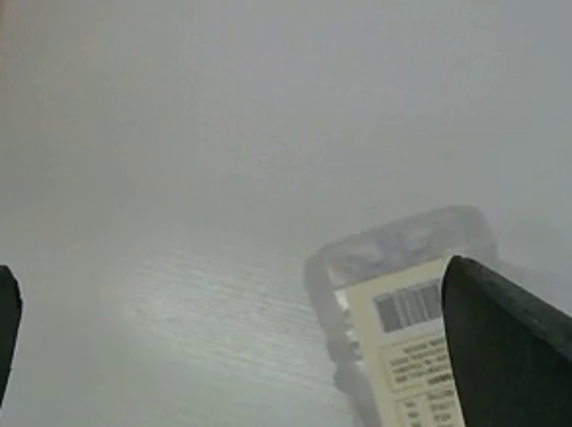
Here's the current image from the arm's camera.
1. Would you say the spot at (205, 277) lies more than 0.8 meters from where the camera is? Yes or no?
no
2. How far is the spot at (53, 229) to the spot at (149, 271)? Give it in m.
0.070 meters
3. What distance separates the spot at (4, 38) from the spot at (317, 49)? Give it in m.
0.220 meters
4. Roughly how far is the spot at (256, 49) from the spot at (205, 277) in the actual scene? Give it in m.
0.141 meters
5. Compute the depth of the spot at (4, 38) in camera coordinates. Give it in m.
0.511 meters
